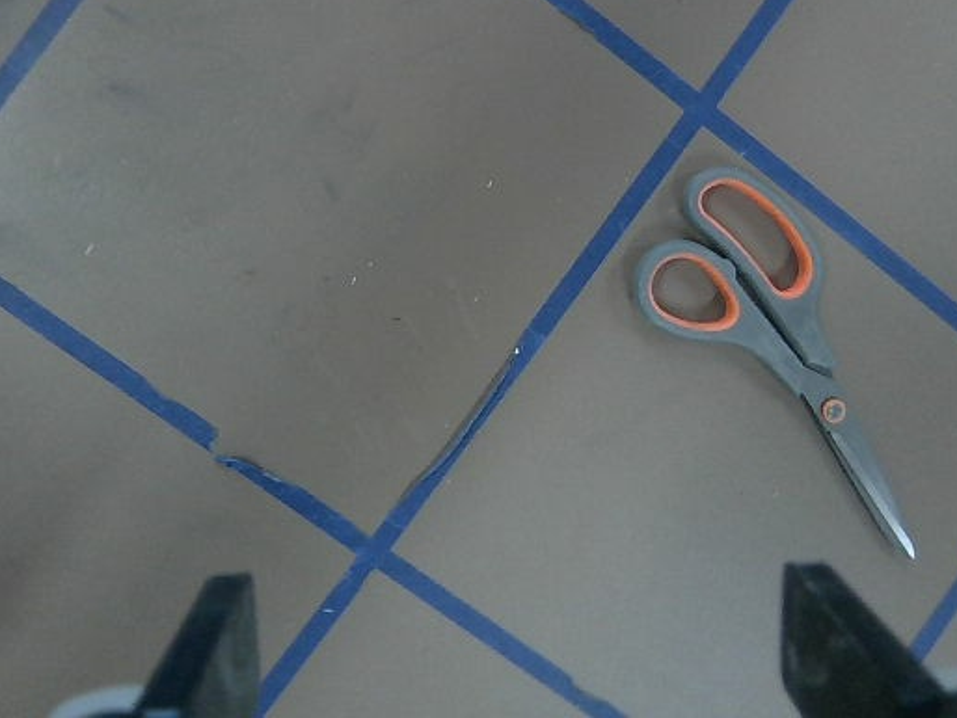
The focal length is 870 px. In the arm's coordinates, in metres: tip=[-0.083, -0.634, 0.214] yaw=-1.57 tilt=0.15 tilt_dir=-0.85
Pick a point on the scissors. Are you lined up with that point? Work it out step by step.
Scissors: at (769, 319)
Where the gripper would land: (425, 409)
Gap right in the picture: about 0.151 m
Gap up in the picture: about 0.035 m
Picture right, in the arm's axes = (cos(yaw), sin(yaw)) = (cos(-1.57), sin(-1.57)) = (0.001, -1.000)
Picture up, in the arm's axes = (-sin(yaw), cos(yaw)) = (1.000, 0.001)
Move = gap right * picture right + gap up * picture up = 0.151 * (0.001, -1.000) + 0.035 * (1.000, 0.001) = (0.035, -0.151) m
New position = tip + move = (-0.083, -0.634) + (0.035, -0.151) = (-0.048, -0.785) m
Distance to move = sqrt(0.035^2 + (-0.151)^2) = 0.155 m
Lined up (within 0.02 m)? 0.155 >= 0.02, so no
